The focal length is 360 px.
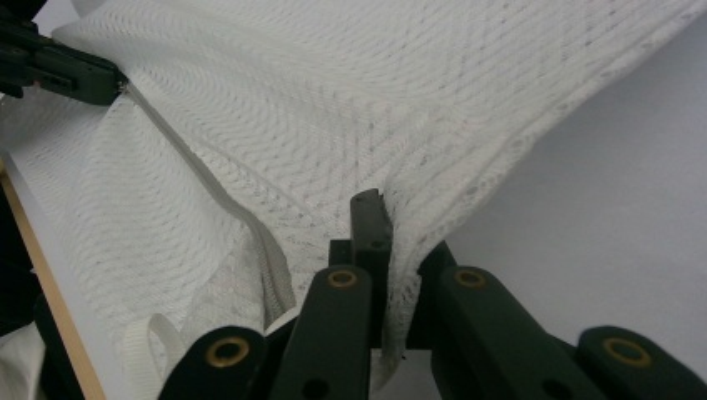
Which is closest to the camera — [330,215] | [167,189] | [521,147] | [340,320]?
[340,320]

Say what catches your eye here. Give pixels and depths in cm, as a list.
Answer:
- zipper [217,190]: 16.5 cm

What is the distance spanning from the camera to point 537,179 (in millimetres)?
125

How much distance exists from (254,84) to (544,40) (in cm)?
12.8

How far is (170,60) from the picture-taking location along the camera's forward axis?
0.21 metres

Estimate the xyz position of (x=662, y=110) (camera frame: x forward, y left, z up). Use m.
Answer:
(0.114, -0.098, 0.028)

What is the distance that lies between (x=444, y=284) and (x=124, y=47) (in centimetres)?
25.0

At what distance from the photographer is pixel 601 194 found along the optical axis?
0.376ft

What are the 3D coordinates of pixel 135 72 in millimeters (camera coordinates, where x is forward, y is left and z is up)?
(228, 138, 81)

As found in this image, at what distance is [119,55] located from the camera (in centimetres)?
23.0

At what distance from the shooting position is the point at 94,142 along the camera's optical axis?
0.723 ft

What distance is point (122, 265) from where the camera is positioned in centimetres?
17.6

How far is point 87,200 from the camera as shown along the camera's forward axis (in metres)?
0.20

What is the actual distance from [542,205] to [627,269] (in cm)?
3.0

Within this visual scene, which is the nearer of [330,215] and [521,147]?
[521,147]

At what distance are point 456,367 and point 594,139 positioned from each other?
0.321ft

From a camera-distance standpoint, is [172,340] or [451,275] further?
[172,340]

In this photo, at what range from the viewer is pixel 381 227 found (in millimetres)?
86
